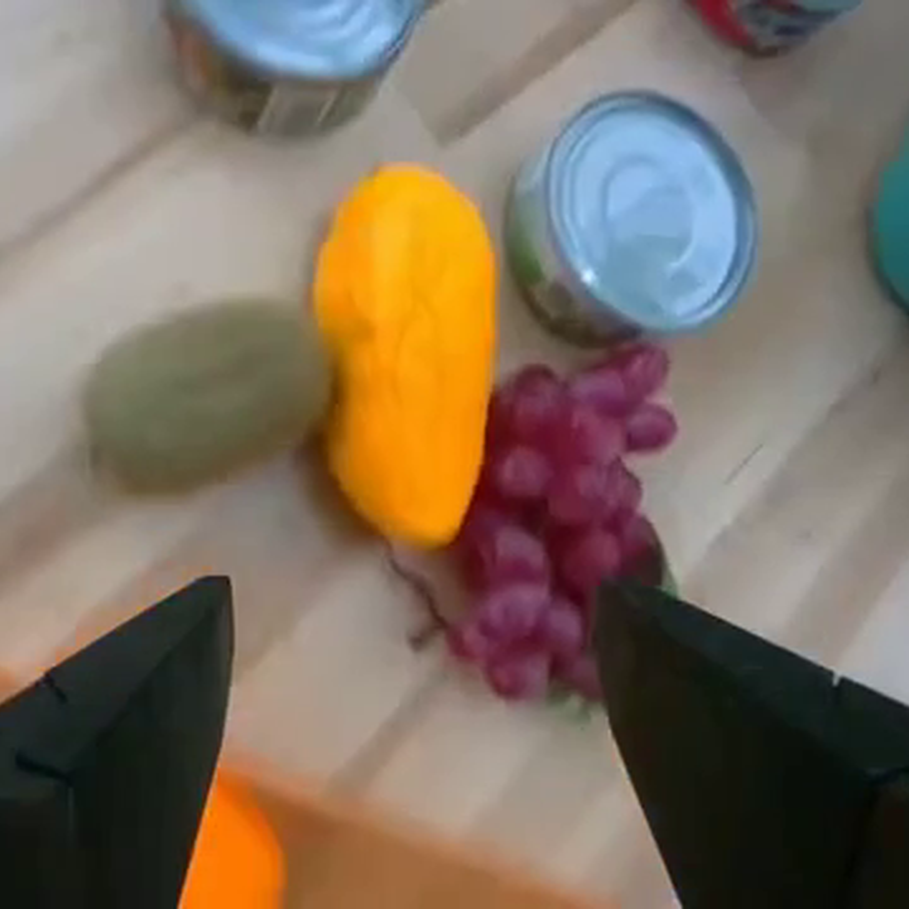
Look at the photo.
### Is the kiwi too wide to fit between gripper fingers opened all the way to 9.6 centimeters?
nope

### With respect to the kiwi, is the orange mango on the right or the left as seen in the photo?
right

